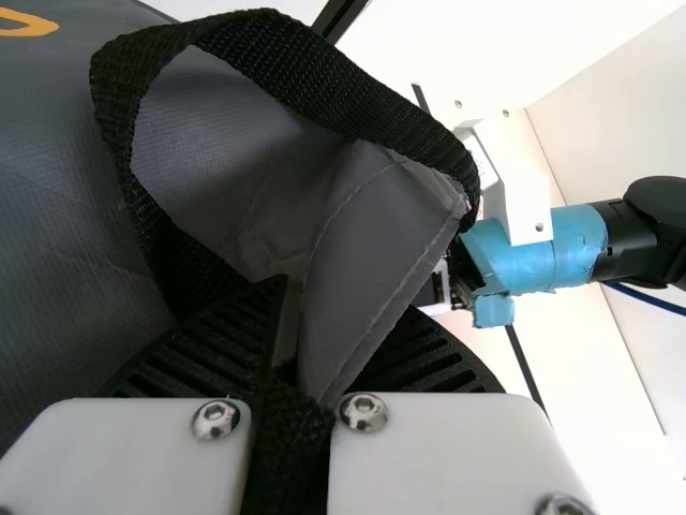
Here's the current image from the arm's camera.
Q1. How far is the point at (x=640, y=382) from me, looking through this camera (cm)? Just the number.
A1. 67.2

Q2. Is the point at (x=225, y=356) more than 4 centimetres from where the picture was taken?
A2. Yes

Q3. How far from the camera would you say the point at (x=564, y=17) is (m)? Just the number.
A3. 0.532

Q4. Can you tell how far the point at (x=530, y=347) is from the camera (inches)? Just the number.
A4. 20.6

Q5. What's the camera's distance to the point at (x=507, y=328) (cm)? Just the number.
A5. 50.9

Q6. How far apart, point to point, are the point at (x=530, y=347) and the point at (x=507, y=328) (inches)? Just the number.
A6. 1.8

